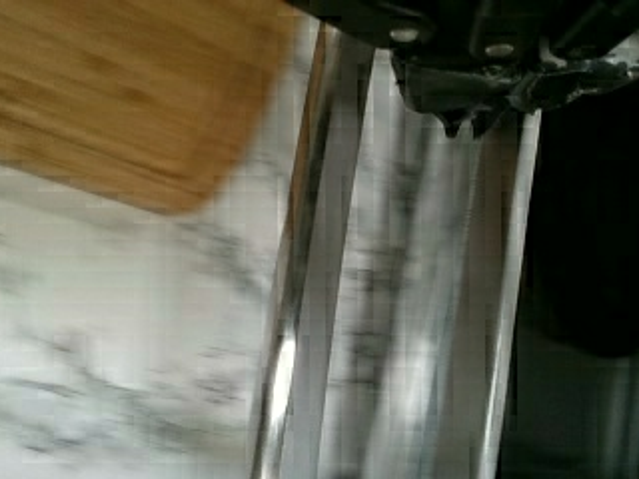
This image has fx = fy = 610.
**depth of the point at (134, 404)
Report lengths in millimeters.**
293 mm.

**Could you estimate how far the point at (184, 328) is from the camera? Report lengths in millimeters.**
306 mm.

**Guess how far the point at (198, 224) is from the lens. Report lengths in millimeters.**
311 mm.

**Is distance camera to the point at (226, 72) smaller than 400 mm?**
Yes.

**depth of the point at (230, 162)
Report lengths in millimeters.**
298 mm.

